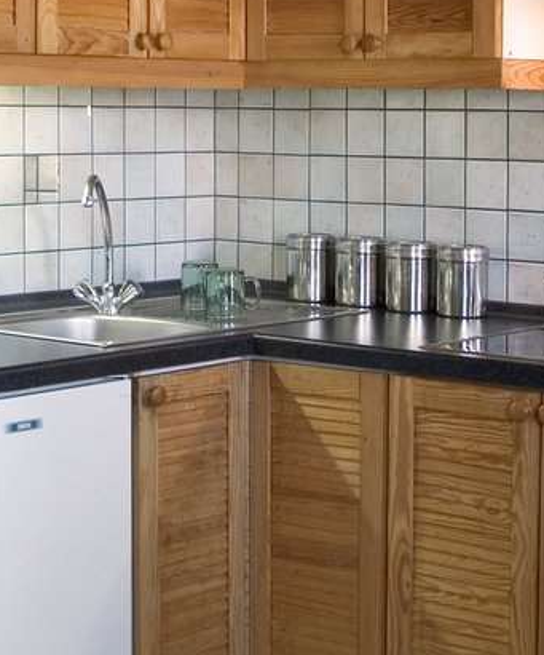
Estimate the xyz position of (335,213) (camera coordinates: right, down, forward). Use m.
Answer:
(0.14, -0.26, 4.35)

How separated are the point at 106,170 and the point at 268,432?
32.4 inches

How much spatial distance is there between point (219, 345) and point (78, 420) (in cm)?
42

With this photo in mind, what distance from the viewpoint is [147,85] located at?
3935mm

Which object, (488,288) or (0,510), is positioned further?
(488,288)

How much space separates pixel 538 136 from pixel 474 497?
881 millimetres

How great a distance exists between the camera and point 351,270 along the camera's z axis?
13.8 ft

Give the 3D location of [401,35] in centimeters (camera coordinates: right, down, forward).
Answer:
(26, -58, 387)

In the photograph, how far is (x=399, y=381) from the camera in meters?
3.59

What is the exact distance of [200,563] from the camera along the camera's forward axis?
3.73m

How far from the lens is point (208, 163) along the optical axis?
4.55 metres

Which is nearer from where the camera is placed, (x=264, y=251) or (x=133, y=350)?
(x=133, y=350)

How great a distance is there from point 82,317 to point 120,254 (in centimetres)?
33

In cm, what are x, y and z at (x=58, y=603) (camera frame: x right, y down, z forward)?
(-38, 49, 338)

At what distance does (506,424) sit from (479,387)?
0.27ft

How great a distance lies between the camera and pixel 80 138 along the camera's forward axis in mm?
4217

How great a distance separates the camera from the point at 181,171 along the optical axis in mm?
4478

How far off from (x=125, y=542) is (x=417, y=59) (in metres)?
1.14

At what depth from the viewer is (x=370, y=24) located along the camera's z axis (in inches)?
154

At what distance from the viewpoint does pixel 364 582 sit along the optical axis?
3.68 meters
